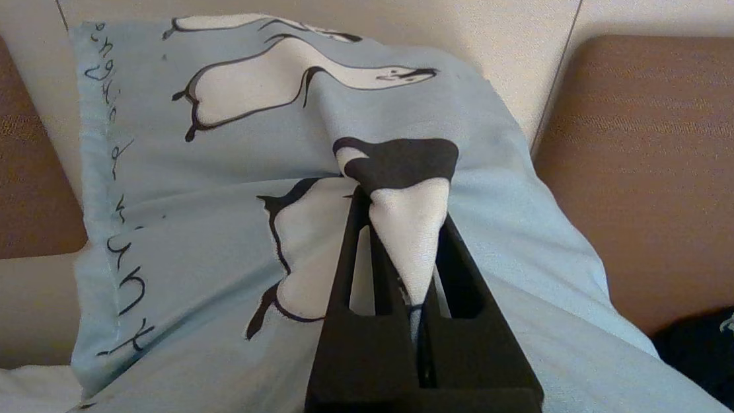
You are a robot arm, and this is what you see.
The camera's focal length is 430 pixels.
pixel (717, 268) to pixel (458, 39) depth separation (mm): 199
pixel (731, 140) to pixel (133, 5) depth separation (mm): 99
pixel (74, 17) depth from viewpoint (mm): 381
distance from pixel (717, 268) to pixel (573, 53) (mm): 436
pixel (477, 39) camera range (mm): 423
